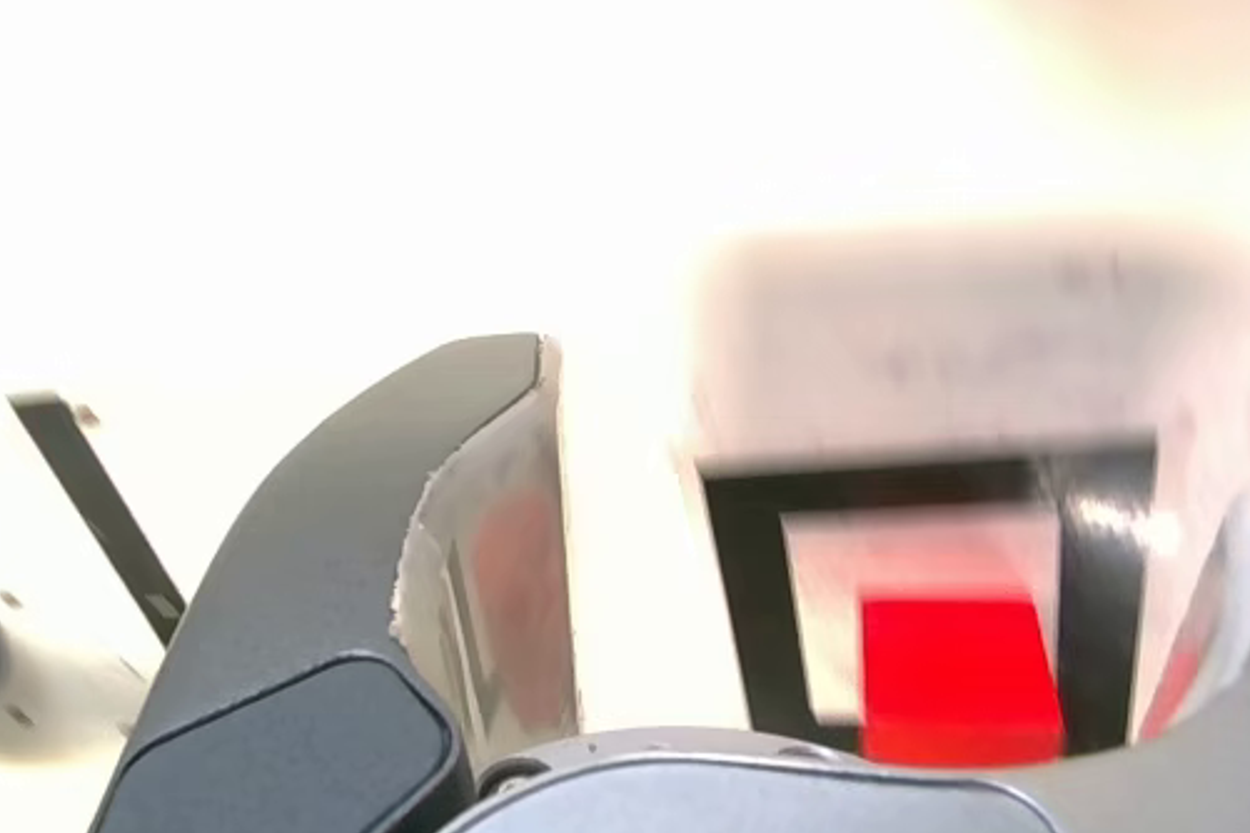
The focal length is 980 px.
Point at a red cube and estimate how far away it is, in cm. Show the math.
Position in the image: (954, 679)
Opposite edges: (862, 680), (1051, 680)
Size in pixels = 1051 − 862 = 189 px
True size ≈ 4.0 cm
Distance = focal length × true size ÷ size in pixels = 980 × 4.0 ÷ 189 = 20.7 cm
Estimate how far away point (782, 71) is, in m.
0.181
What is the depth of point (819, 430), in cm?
22.1
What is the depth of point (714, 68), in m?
0.184
